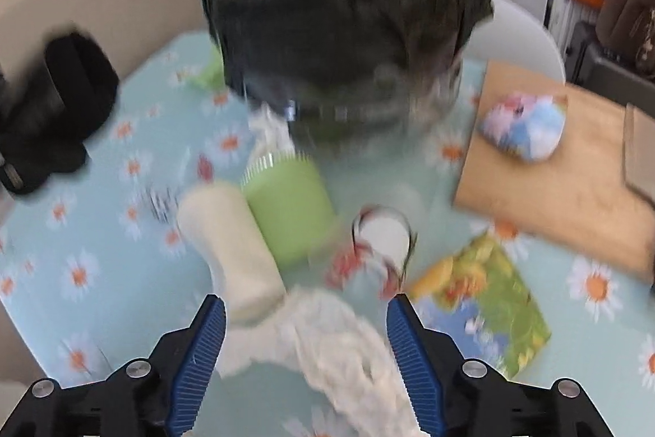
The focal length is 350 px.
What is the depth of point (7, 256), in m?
0.370
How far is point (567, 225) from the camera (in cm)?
23.7
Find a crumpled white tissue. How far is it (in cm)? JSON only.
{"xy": [353, 371], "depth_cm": 20.9}
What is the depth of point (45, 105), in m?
0.112
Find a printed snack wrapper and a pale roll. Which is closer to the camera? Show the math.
Printed snack wrapper: pixel (482, 309), depth ≈ 20.2 cm
Pale roll: pixel (235, 247), depth ≈ 23.6 cm
Depths: 20.2 < 23.6
Answer: printed snack wrapper
